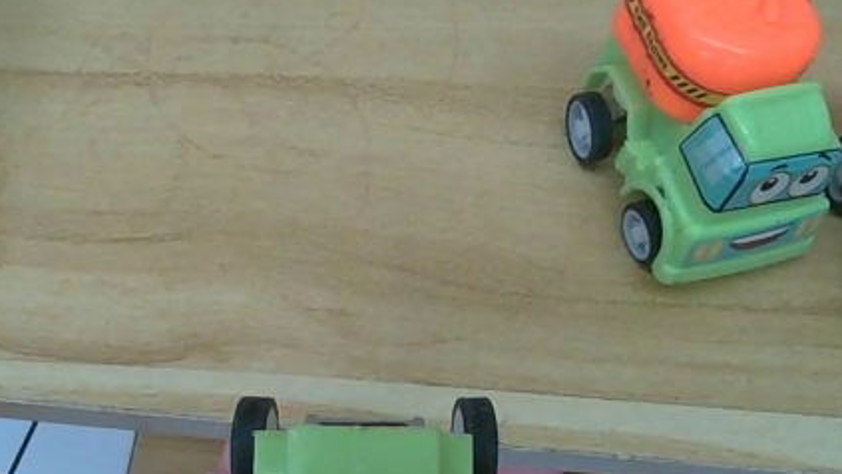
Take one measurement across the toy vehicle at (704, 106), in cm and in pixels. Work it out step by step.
Actual size ~ 4.3 cm
Endpoints: (565, 129), (821, 88)
Apparent size = sqrt((821 - 565)**2 + (129 - 88)**2) = 259 px
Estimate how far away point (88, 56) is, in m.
0.17
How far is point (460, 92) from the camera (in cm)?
15.9
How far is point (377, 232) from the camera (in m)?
0.15
